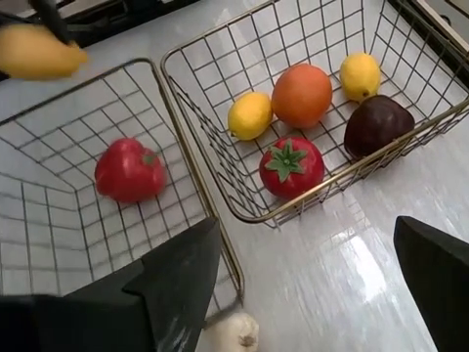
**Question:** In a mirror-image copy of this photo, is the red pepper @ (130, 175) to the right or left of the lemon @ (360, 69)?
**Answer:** right

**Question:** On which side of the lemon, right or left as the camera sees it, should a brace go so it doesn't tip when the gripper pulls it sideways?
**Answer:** left

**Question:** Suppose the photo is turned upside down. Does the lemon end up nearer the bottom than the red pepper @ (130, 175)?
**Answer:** yes

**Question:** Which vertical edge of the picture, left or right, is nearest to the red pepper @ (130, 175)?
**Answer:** left

